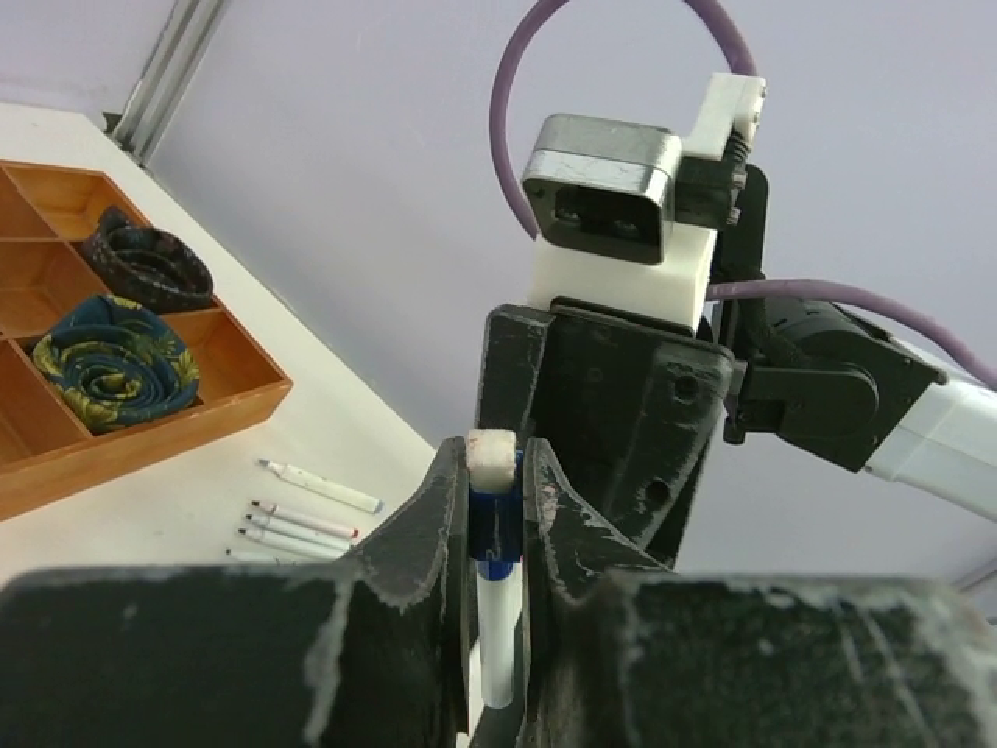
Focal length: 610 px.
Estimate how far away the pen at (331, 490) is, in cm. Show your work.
Real size ≈ 11.1 cm
Opposite edges: (257, 461), (381, 509)
Size in pixels = √((381 − 257)² + (509 − 461)²) = 133 px
Distance = focal length × real size ÷ size in pixels = 610 × 11.1 ÷ 133 = 50.9 cm
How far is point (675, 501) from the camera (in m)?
0.19
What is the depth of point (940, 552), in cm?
62.0
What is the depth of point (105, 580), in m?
0.03
